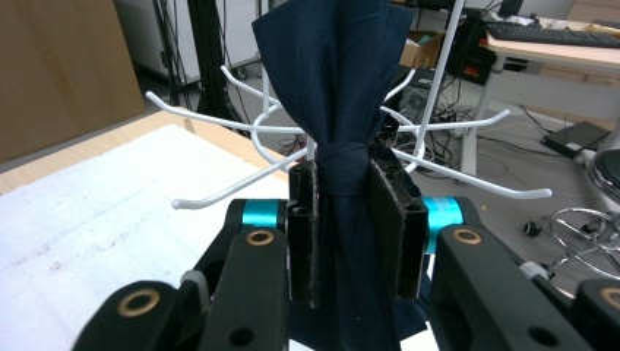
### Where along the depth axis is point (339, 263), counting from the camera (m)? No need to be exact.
Somewhere near 0.10 meters.

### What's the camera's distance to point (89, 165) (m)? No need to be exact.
Its depth is about 0.48 meters.

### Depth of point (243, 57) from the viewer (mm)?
Looks like 2453 millimeters.

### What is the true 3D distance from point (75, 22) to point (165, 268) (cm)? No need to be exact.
Straight line: 174 centimeters.

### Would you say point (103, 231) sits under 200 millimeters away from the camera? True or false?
false

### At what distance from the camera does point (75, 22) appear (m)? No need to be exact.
The camera is 1.52 meters from point (75, 22).

